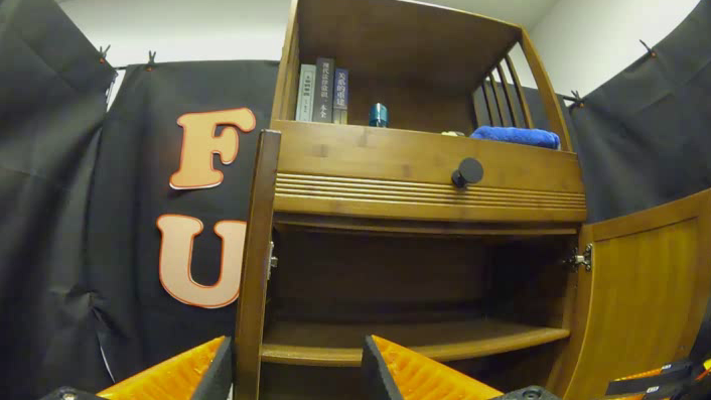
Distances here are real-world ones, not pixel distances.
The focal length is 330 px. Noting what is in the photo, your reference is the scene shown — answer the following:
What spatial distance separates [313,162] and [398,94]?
0.52 meters

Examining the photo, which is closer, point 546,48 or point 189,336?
point 189,336

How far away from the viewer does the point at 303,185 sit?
36.7cm

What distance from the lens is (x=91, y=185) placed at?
0.78m

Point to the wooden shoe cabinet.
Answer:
[425, 191]

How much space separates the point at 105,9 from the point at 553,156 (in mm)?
2742

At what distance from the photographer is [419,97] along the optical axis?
0.81 m

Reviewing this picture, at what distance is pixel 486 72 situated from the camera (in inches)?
30.24

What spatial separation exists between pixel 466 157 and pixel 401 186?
0.09 metres

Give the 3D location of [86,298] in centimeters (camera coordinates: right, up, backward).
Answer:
(-80.4, -37.3, -69.2)

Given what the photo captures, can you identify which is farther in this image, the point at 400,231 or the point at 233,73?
the point at 233,73

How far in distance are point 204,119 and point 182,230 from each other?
0.41 m

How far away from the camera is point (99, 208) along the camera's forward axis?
779mm

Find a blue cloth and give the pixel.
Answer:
[515, 136]

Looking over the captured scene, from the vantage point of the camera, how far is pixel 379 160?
1.294 ft

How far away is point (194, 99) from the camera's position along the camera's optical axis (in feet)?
3.04

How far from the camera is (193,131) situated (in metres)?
0.90

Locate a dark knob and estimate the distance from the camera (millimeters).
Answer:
(467, 172), 377 millimeters

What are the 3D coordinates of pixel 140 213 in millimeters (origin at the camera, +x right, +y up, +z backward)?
(-649, -56, -825)

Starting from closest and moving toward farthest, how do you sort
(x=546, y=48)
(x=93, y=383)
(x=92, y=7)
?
(x=93, y=383) → (x=92, y=7) → (x=546, y=48)
